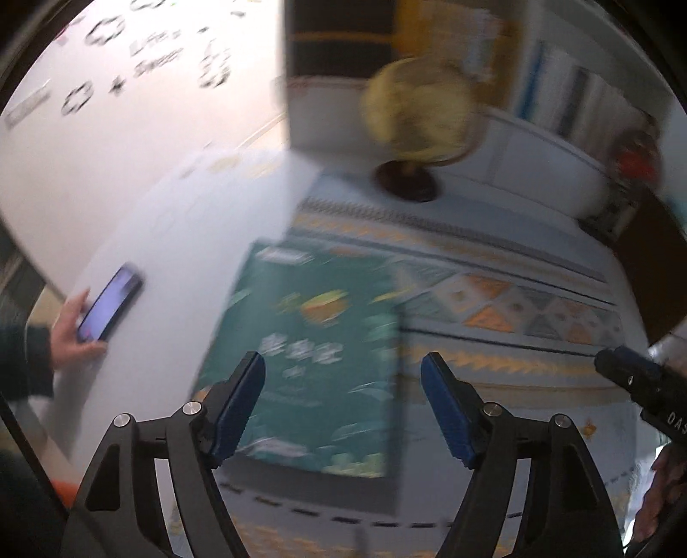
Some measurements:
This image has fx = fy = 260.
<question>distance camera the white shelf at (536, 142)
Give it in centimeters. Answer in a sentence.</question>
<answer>Relative to the camera, the white shelf at (536, 142) sits at a depth of 40 cm.</answer>
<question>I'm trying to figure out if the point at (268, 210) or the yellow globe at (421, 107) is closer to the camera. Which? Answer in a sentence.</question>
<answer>Of the point at (268, 210) and the yellow globe at (421, 107), the shallower in depth is the yellow globe at (421, 107).</answer>
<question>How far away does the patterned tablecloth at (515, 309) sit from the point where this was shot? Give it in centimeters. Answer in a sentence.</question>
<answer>The estimated depth of the patterned tablecloth at (515, 309) from the camera is 33 cm.</answer>
